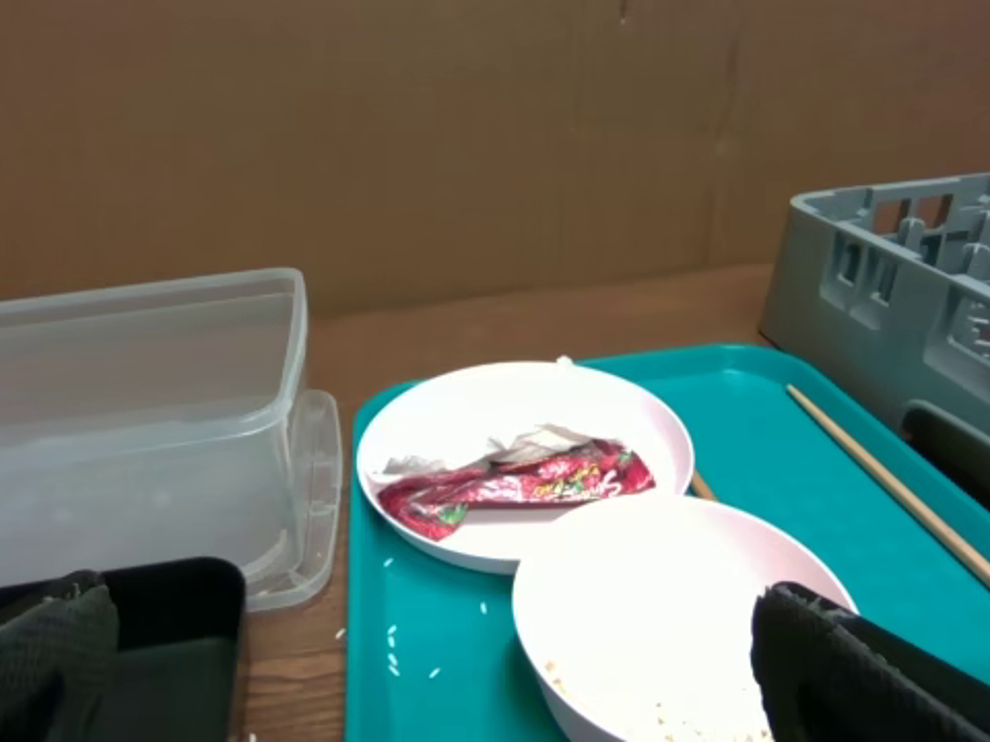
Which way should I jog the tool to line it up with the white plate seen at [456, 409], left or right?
right

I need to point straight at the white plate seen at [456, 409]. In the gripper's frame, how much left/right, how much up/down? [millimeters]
11 mm right; 143 mm down

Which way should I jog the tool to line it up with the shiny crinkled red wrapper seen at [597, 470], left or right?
right

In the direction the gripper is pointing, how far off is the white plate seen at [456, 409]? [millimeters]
approx. 315 mm

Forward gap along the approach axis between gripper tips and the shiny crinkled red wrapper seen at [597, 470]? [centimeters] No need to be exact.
approx. 22 cm

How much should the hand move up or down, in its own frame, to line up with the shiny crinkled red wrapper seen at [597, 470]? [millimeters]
126 mm down

